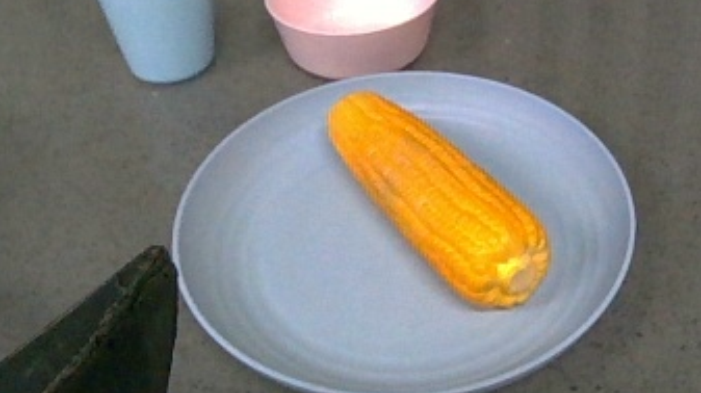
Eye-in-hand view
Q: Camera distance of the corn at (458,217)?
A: Roughly 38 cm
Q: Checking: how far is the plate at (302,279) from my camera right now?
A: Roughly 40 cm
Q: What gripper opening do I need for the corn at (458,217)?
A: Roughly 5 cm
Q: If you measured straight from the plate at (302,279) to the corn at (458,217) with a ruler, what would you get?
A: Roughly 9 cm
